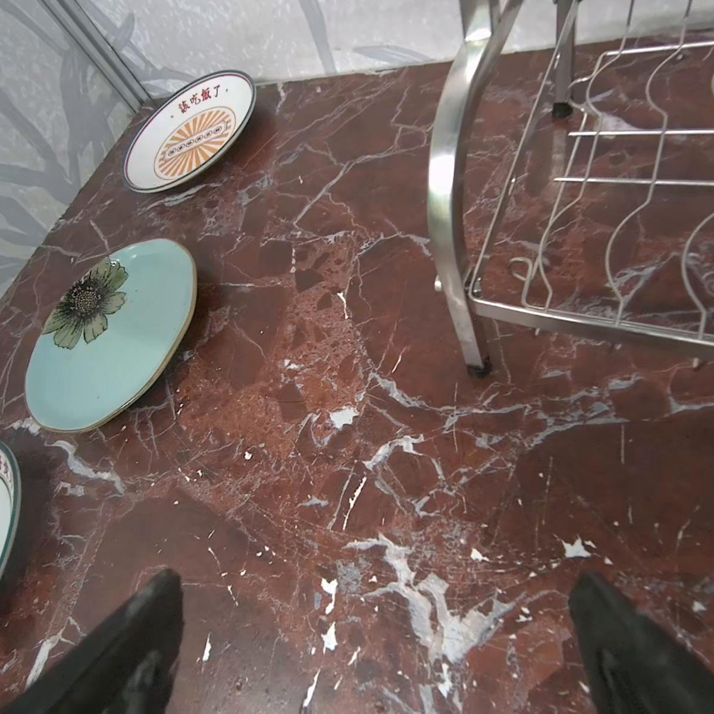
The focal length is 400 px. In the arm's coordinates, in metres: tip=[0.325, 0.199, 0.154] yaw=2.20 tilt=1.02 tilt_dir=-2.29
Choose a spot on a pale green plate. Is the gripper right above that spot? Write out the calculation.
Pale green plate: at (119, 321)
Going straight down, the gripper lands at: (469, 598)
Offset right in the image ≈ -0.322 m
Offset up in the image ≈ 0.229 m
Image right, in the arm's axes = (cos(yaw), sin(yaw)) = (cos(2.20), sin(2.20)) = (-0.589, 0.808)
Image up, in the arm's axes = (-sin(yaw), cos(yaw)) = (-0.808, -0.589)
Move = offset right · image right + offset up · image up = -0.322 · (-0.589, 0.808) + 0.229 · (-0.808, -0.589) = (0.005, -0.395) m
New position = tip + move = (0.325, 0.199) + (0.005, -0.395) = (0.330, -0.196) m
Length of the move = √(0.005² + (-0.395)²) = 0.395 m
Lined up (within 0.02 m)? 0.395 ≥ 0.02, so no
